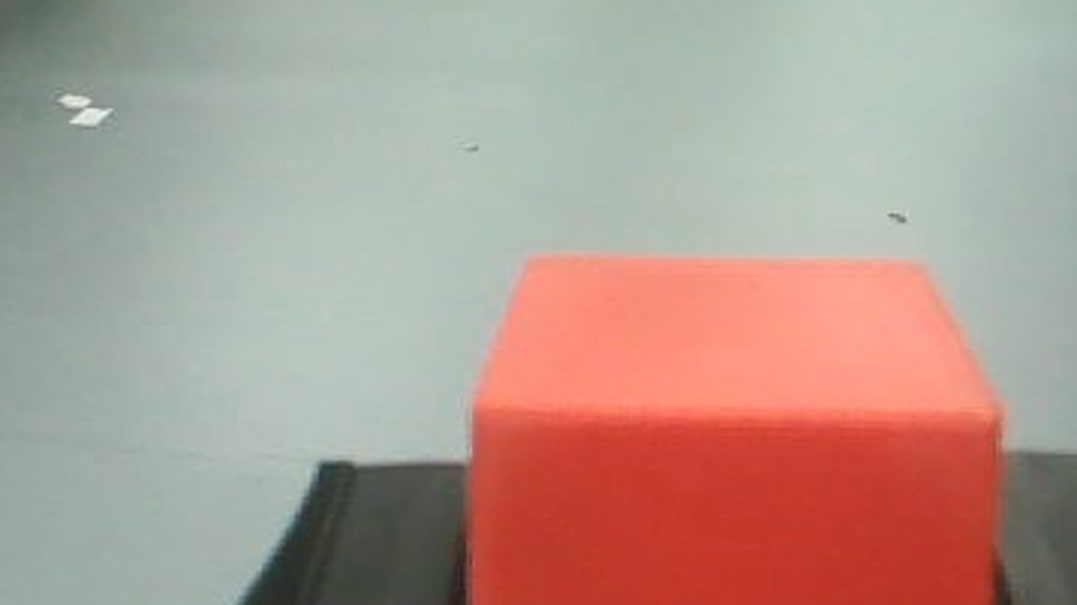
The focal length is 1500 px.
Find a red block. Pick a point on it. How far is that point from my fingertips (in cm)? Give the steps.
Where the fingertips would meet: at (711, 530), depth ≈ 12.0 cm
Red block: at (735, 459), depth ≈ 9.3 cm
Ahead = object depth − fingertip depth = 9.3 − 12.0 = -2.7 cm
Right of the fingertips ≈ 0.1 cm
Down from the fingertips ≈ -1.1 cm
Distance = √(ahead² + right² + down²) = √((-2.7)² + 0.1² + (-1.1)²) = 2.9 cm
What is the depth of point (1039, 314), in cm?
207.8
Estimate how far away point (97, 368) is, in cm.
193.5
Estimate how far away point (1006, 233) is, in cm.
229.5
